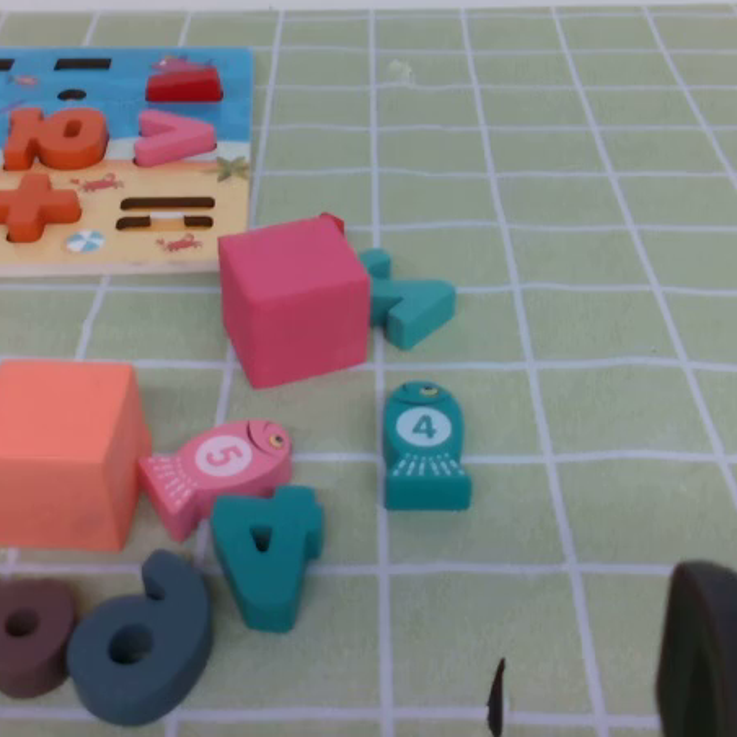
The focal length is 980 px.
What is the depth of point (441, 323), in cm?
33.0
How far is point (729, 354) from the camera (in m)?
0.322
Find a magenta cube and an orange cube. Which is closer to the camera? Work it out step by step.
Magenta cube: at (294, 281), depth ≈ 28.8 cm
Orange cube: at (51, 447), depth ≈ 23.8 cm
Compare the depths: 23.8 < 28.8
Answer: orange cube
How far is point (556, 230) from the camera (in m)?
0.377
